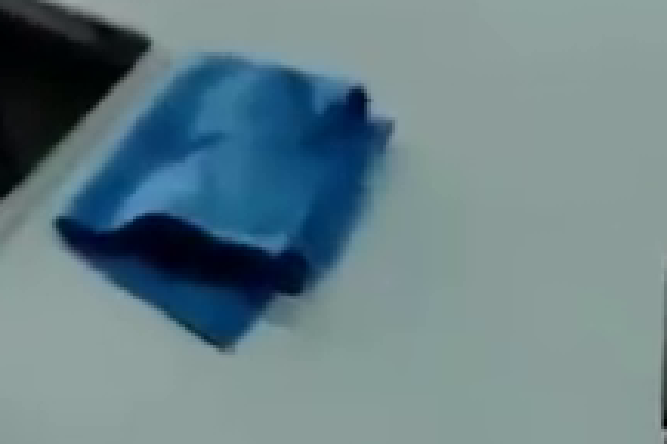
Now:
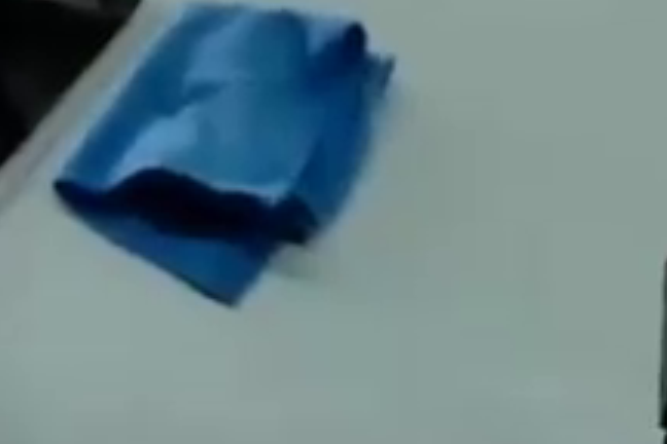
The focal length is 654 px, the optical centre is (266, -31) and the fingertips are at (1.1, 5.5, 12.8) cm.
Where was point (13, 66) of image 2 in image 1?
[8, 91]
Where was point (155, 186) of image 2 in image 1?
[157, 231]
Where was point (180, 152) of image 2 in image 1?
[183, 199]
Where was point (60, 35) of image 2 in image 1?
[58, 67]
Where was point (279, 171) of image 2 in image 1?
[279, 224]
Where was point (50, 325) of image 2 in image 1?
[47, 357]
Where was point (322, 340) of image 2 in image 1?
[314, 388]
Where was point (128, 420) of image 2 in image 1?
out of view
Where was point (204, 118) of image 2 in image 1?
[208, 168]
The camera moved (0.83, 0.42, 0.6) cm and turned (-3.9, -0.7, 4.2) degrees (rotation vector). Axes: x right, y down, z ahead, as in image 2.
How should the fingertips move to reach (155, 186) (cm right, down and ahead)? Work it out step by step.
In image 1: (157, 231)
Lens distortion: large, but it has little effect on this depth
Without the rotation = (157, 231) rotated by (3.9, 0.7, -4.2) degrees = (185, 187)
Disparity in x = 185 - 155 = 30 px
Pixels from centre = 185 - 266 = -81 px
Depth = (focal length * move right - pixels from centre * move ahead) / disparity = (654 * 0.83 - (-81) * 0.6) / 30 = (542.82 - (-48.6)) / 30 = 591.42 / 30 = 19.7 cm
Right of the camera: about -3.5 cm
Down from the camera: about 6.9 cm
Offset = (right, down, depth) - fingertips = (-3.5, 6.9, 19.7) - (1.1, 5.5, 12.8) = (-4.6, 1.4, 6.9) cm
Between the fingers? no
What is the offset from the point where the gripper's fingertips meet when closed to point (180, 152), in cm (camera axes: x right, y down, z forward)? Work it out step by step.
In image 1: (183, 199)
Lens distortion: small
Without the rotation = (183, 199) rotated by (3.9, 0.7, -4.2) degrees = (208, 155)
Disparity in x = 208 - 180 = 28 px
Pixels from centre = 208 - 266 = -58 px
Depth = (focal length * move right - pixels from centre * move ahead) / disparity = (654 * 0.83 - (-58) * 0.6) / 28 = (542.82 - (-34.8)) / 28 = 577.62 / 28 = 20.6 cm
Right of the camera: about -2.8 cm
Down from the camera: about 6.0 cm
Offset = (right, down, depth) - fingertips = (-2.8, 6.0, 20.6) - (1.1, 5.5, 12.8) = (-3.9, 0.5, 7.8) cm
Between the fingers? no
